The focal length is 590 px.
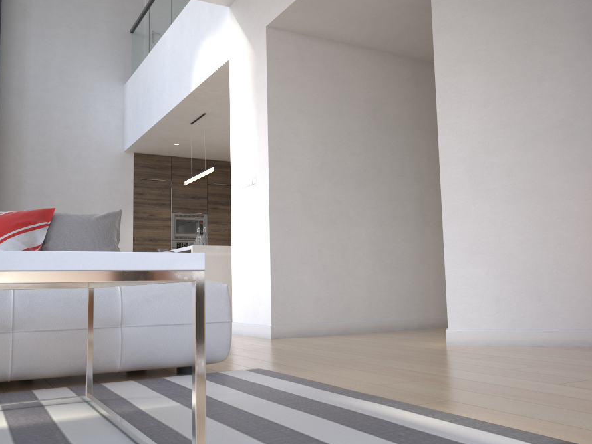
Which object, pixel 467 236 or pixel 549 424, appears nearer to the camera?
pixel 549 424

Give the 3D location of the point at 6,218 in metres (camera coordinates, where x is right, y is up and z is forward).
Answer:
(-1.44, 0.02, 2.93)

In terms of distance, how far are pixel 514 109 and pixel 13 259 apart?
3.47 metres

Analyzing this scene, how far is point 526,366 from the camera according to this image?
108 inches

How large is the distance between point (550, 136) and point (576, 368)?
5.34 feet

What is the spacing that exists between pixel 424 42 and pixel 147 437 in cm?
459

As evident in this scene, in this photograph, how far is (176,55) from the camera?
22.4ft

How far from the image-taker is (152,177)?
913cm

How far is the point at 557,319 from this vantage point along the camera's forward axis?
11.8 feet

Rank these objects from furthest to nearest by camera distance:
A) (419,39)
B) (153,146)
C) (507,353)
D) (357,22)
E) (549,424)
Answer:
(153,146) → (419,39) → (357,22) → (507,353) → (549,424)

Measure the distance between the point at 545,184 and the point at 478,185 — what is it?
0.40m

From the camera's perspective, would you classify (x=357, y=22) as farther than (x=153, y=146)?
No

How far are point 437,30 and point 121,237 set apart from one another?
6180 millimetres

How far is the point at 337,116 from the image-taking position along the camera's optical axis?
5.07m

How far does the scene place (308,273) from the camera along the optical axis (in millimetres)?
4754

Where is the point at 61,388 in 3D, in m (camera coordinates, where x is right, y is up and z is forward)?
(-0.91, -0.65, 2.29)

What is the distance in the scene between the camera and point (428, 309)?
533cm

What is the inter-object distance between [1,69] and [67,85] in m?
0.89

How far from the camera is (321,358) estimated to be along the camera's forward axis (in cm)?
318

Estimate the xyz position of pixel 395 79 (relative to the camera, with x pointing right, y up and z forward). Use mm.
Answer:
(908, 1300, 5438)

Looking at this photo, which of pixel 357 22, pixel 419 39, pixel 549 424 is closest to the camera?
pixel 549 424

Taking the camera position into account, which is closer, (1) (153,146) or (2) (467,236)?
(2) (467,236)

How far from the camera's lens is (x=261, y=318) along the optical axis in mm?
4692
